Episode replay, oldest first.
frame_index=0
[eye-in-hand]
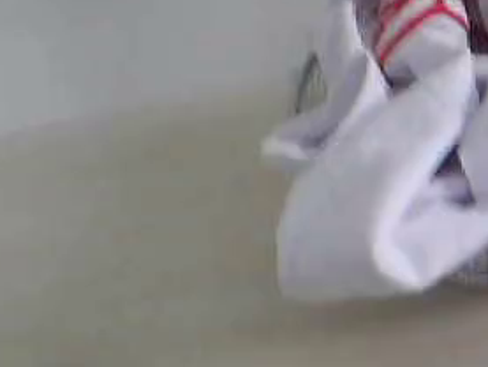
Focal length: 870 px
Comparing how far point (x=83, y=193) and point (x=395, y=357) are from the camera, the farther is point (x=83, y=193).
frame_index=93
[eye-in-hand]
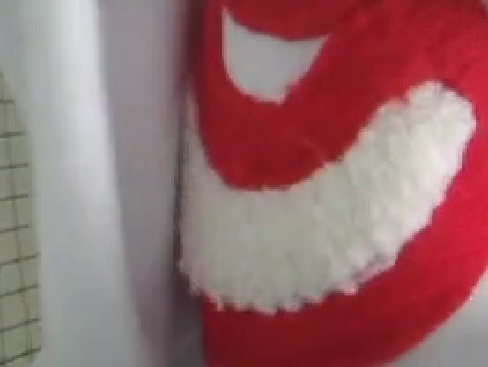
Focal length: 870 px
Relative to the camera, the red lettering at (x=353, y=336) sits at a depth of 10.9 cm.
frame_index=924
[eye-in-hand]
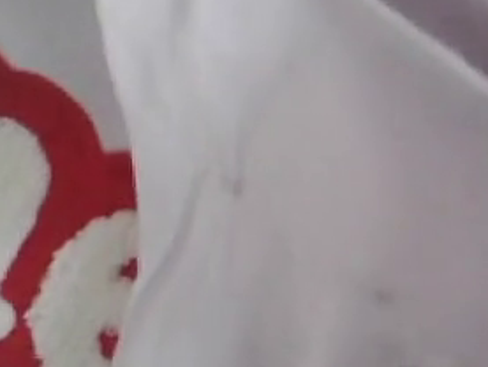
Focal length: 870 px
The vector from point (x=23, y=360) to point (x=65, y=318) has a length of 1.3 cm.
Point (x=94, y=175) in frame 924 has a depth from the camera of 19.0 cm.
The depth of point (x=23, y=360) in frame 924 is 19.3 cm.
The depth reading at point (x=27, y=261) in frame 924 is 19.4 cm.
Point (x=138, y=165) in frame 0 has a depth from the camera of 66.6 cm.
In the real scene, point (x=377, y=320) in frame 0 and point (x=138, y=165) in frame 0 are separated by 29.4 cm, point to point.
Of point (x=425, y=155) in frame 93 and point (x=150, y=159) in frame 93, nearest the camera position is point (x=425, y=155) in frame 93.
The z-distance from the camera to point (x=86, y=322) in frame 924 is 18.9 cm.
